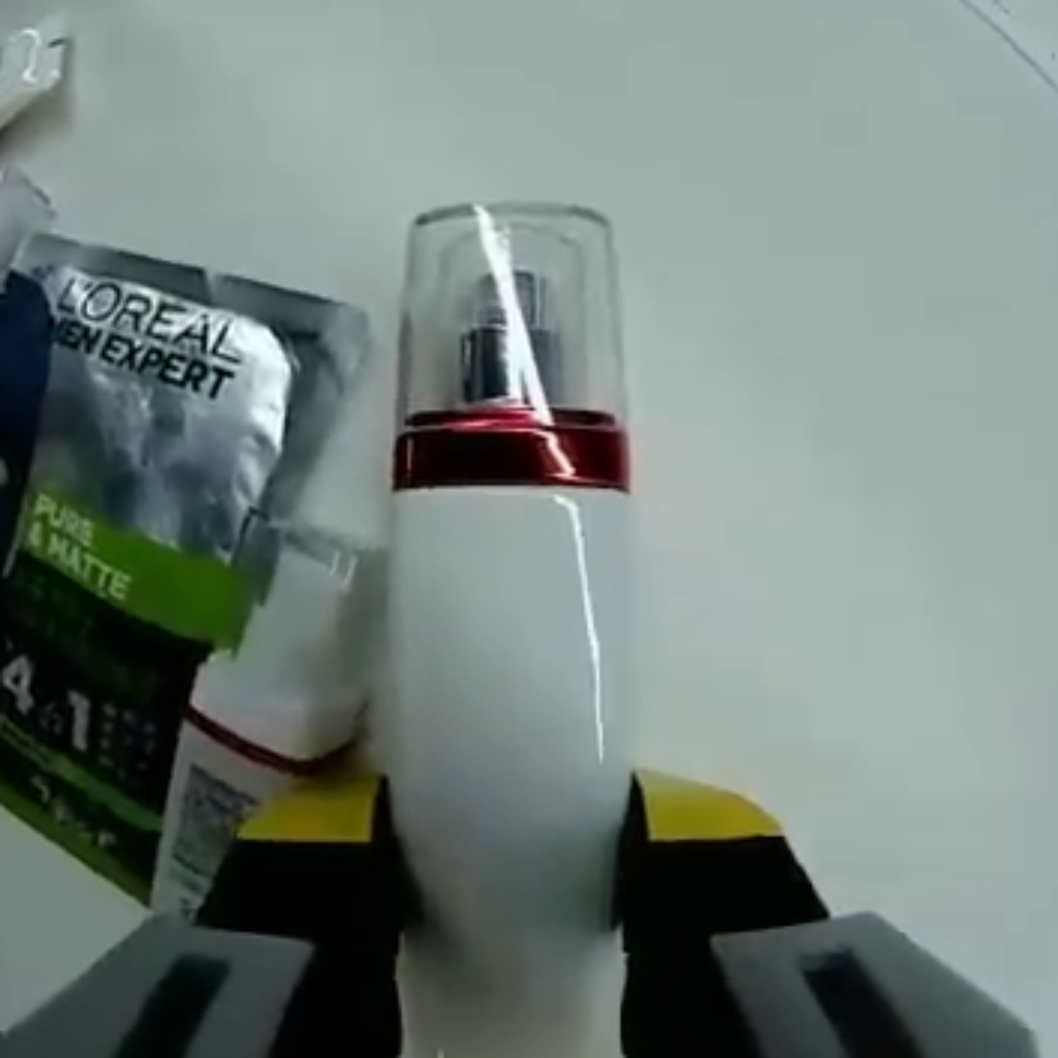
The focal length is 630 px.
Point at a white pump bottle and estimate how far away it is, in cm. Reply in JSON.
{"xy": [502, 651], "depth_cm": 9.3}
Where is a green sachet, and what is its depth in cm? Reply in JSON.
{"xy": [121, 546], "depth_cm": 12.3}
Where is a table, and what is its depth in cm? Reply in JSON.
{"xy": [915, 382], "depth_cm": 13.1}
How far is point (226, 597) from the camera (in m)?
0.123
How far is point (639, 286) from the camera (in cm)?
13.3
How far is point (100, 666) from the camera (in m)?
0.121
